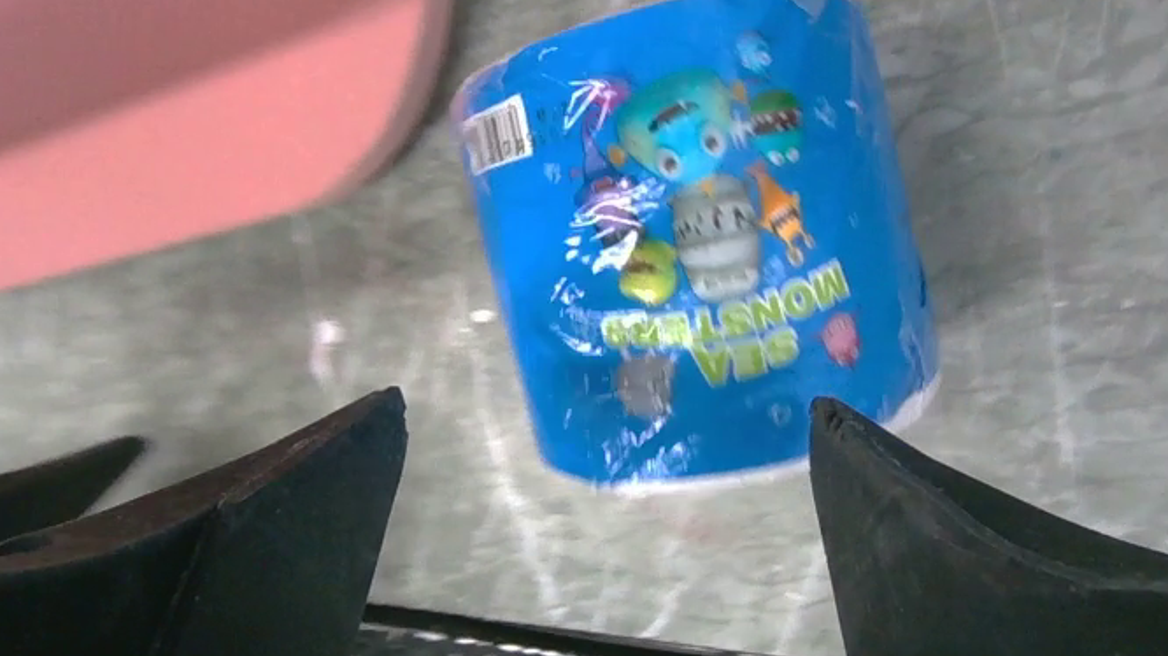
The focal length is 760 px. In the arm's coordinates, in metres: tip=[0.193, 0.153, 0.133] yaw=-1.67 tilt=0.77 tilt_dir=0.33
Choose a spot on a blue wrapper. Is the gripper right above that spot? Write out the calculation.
Blue wrapper: pixel (676, 134)
Spot straight below the gripper: (627, 391)
Error right in the picture ≈ 0.009 m
Error up in the picture ≈ 0.053 m
Picture right, in the arm's axes = (cos(yaw), sin(yaw)) = (cos(-1.67), sin(-1.67)) = (-0.099, -0.995)
Picture up, in the arm's axes = (-sin(yaw), cos(yaw)) = (0.995, -0.099)
Move = error right × picture right + error up × picture up = 0.009 × (-0.099, -0.995) + 0.053 × (0.995, -0.099) = (0.052, -0.014) m
Goal = tip + move = (0.193, 0.153) + (0.052, -0.014) = (0.245, 0.139) m
Length of the move = √(0.052² + (-0.014)²) = 0.054 m
Lined up (within 0.02 m)? 0.054 ≥ 0.02, so no
